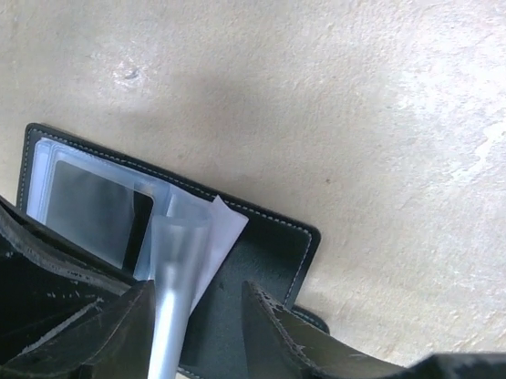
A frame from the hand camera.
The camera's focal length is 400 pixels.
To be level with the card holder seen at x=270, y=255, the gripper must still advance 3.4 cm.
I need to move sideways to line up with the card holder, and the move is 3.4 cm to the right.
